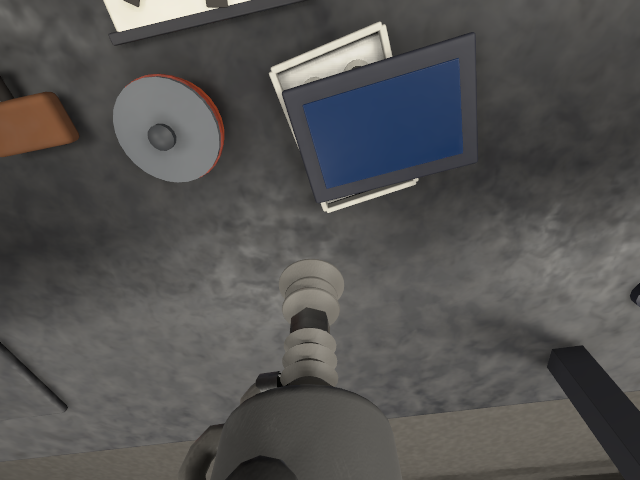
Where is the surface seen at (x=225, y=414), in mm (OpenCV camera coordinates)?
(-225, 415, 771)

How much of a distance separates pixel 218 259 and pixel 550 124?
512mm

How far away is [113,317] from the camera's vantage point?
59.9cm

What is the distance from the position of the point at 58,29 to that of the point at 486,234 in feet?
2.023

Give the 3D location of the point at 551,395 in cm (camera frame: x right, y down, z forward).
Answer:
(52.8, 35.5, 74.0)

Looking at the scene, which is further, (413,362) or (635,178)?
(413,362)

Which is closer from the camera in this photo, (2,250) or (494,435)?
(2,250)

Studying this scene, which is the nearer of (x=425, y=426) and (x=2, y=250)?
(x=2, y=250)

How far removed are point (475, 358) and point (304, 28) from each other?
0.663 metres

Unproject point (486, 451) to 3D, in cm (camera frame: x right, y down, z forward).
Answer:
(124.5, 158.1, 242.3)

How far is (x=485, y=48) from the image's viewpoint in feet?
1.232

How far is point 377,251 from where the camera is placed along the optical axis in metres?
0.525

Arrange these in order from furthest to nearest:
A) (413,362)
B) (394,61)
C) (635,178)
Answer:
(413,362), (635,178), (394,61)

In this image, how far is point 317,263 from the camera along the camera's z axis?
0.117 metres

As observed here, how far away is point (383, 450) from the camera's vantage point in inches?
2.45

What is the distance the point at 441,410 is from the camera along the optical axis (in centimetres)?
76.9

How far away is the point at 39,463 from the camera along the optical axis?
2.468 m

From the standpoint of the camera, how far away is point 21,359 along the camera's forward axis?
0.660 meters

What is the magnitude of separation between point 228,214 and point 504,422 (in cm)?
256.6

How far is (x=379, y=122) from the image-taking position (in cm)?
39.0

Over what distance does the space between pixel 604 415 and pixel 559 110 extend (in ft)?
1.651

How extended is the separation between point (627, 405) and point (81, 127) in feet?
3.072

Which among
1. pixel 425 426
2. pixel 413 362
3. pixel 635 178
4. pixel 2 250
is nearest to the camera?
pixel 635 178
